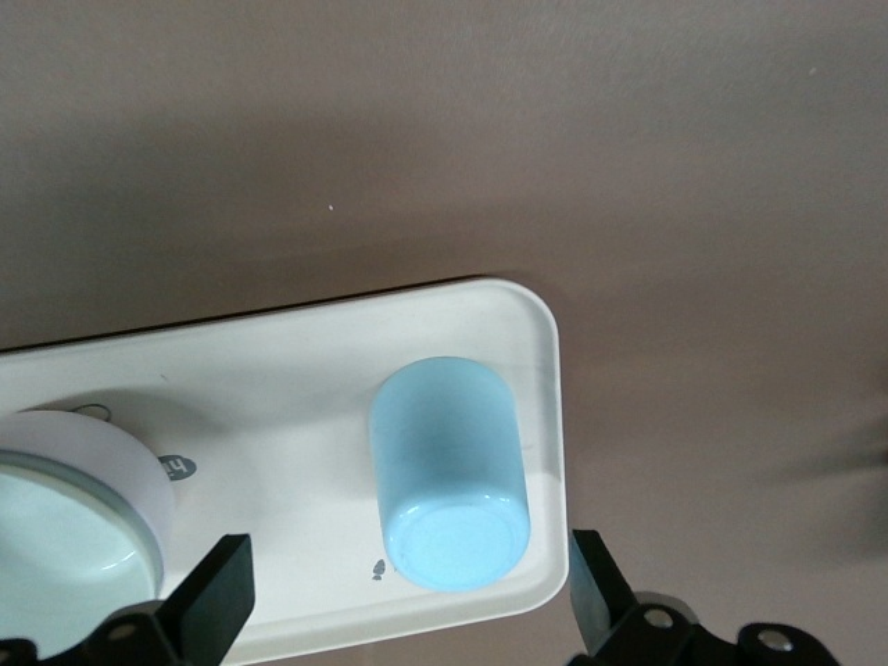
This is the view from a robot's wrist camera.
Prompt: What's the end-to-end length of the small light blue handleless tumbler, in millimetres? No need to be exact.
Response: ~103 millimetres

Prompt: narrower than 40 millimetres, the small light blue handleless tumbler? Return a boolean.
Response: false

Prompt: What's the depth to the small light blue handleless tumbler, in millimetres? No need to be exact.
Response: ~215 millimetres

